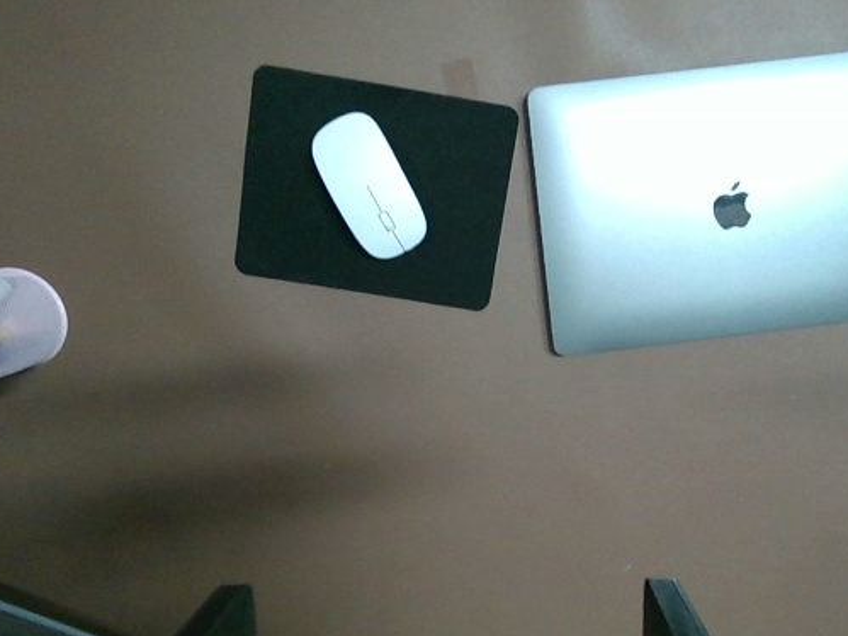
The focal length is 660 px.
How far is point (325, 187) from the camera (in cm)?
51.5
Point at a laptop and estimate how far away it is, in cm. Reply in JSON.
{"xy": [733, 199], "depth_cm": 52.0}
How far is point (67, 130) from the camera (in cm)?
50.2
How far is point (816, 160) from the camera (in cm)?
51.5
